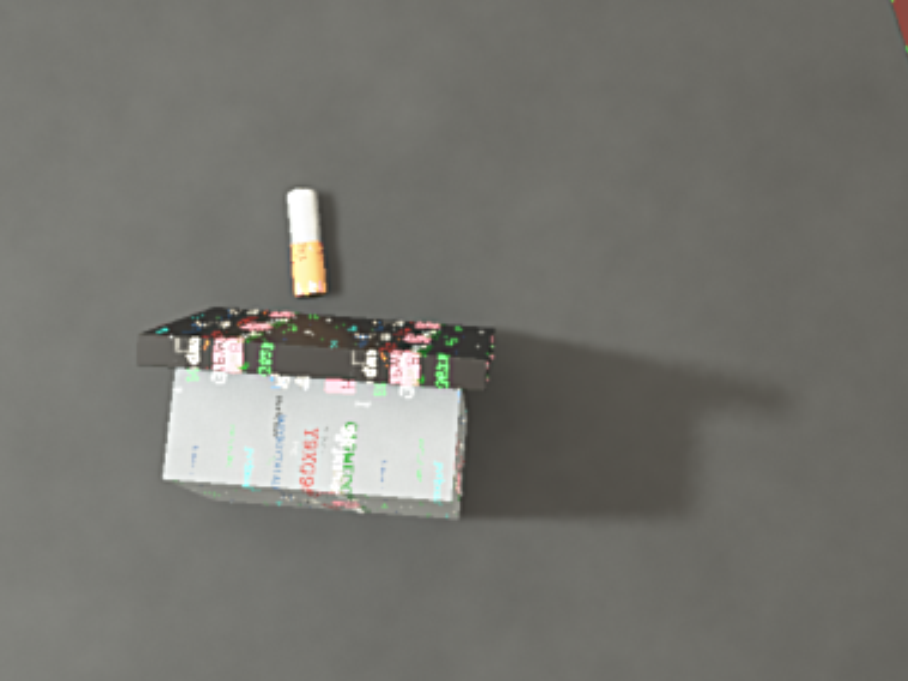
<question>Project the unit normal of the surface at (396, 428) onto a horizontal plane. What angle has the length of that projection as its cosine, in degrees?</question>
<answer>90 deg</answer>
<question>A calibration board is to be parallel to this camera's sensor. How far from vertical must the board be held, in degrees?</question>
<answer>80 deg</answer>
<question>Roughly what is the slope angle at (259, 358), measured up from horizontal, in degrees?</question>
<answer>15 deg</answer>
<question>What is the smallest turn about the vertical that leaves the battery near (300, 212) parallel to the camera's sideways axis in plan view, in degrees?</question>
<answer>84 deg</answer>
